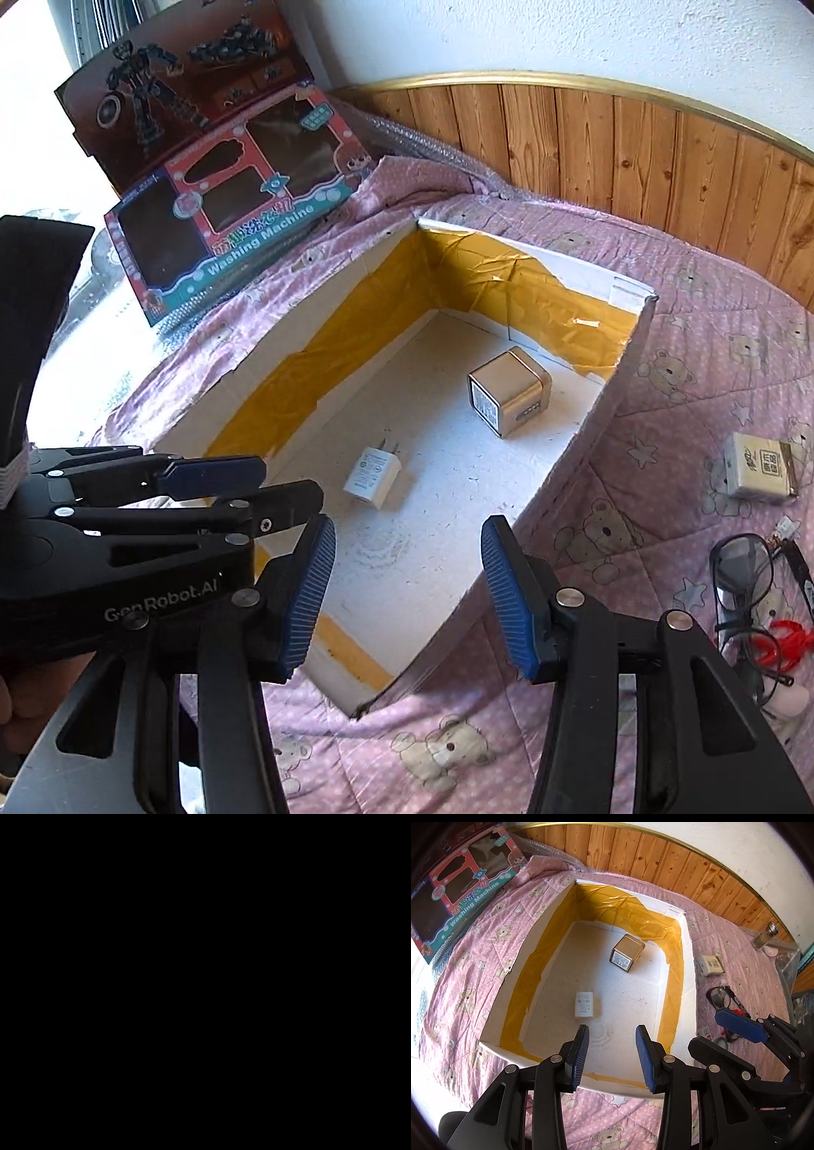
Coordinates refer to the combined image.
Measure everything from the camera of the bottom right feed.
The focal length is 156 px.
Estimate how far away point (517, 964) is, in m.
0.16
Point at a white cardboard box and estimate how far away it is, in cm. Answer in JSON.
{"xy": [688, 963], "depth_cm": 20.5}
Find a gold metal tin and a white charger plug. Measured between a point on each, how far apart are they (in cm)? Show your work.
Gold metal tin: pixel (627, 953), depth ≈ 27.4 cm
White charger plug: pixel (584, 1004), depth ≈ 24.8 cm
Offset across the image ≈ 11.5 cm
Depth offset = 27.4 - 24.8 = 2.6 cm
Straight-line distance = sqrt(offset across the image^2 + depth offset^2) = sqrt(11.5^2 + 2.6^2) = 11.8 cm
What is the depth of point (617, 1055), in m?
0.24
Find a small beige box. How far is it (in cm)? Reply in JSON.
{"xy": [711, 965], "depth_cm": 33.7}
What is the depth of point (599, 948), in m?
0.32
